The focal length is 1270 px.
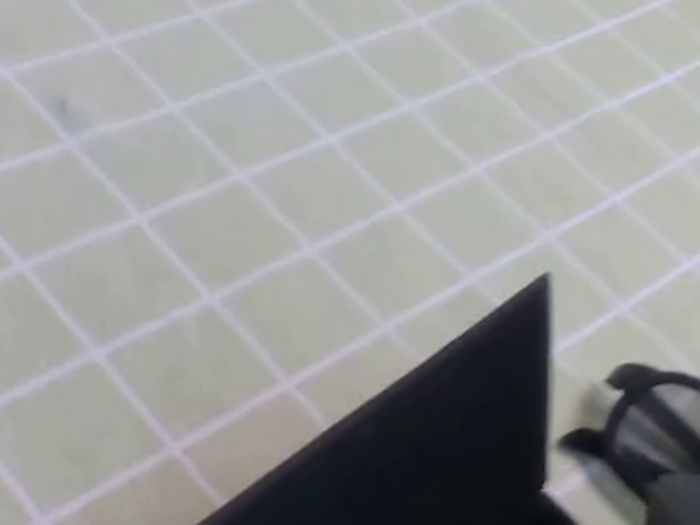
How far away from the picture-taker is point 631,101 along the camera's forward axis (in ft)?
1.875

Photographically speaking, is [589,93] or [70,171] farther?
[589,93]

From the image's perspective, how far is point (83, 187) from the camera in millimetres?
429

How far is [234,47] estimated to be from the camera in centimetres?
51.0

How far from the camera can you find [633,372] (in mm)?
453

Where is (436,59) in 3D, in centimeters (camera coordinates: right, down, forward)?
(3.6, -8.6, 54.6)

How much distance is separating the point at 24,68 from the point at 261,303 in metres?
0.131

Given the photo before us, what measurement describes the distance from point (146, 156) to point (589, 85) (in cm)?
21.8

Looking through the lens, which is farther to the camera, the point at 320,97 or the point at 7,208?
the point at 320,97

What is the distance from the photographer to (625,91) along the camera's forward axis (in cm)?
57.5

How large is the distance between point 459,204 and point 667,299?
0.085m

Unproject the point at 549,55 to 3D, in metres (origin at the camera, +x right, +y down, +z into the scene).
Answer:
(0.088, -0.092, 0.576)

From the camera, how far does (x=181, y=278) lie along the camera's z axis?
416 mm

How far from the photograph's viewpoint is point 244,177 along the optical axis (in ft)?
1.505

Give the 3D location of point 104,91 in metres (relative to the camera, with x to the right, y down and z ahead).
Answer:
(-0.091, -0.063, 0.467)

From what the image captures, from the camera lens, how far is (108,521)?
0.347 meters

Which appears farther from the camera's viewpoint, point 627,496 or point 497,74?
point 497,74

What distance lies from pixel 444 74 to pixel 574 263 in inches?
4.21

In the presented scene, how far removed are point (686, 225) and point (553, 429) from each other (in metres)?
0.138

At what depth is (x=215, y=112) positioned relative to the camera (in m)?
0.478

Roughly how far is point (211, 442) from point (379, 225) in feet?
0.400
